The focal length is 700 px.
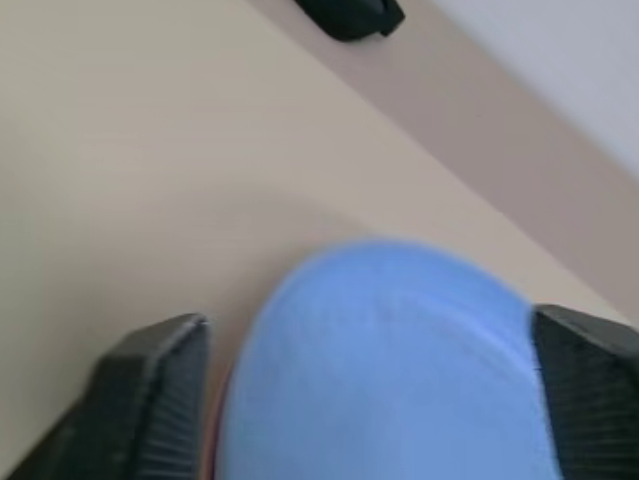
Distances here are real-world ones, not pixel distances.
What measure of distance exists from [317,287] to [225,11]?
194 millimetres

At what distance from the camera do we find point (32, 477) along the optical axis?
0.063m

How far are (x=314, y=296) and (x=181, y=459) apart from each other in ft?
0.455

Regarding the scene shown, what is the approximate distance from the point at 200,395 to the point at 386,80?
13.91 inches

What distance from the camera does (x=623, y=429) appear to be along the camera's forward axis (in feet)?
0.241

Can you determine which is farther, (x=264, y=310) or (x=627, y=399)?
(x=264, y=310)

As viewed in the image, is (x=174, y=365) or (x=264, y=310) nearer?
(x=174, y=365)

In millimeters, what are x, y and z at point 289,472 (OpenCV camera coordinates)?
(-8, 63, 184)

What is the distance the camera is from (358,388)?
8.83 inches

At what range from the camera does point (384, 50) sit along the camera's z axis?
44.8cm

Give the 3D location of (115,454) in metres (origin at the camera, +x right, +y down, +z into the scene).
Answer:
(-0.019, 0.020, 0.064)

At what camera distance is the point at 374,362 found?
0.771ft

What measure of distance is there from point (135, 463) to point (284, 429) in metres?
0.131

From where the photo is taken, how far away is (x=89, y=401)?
70 mm

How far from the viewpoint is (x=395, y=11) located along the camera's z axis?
428mm

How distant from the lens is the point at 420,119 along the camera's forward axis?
415 millimetres

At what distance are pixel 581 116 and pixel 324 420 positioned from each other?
45.8 cm

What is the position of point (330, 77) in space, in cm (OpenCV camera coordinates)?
(0.5, -8.6, 37.9)

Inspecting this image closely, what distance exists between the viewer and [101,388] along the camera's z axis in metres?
0.072

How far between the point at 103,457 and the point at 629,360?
56 millimetres
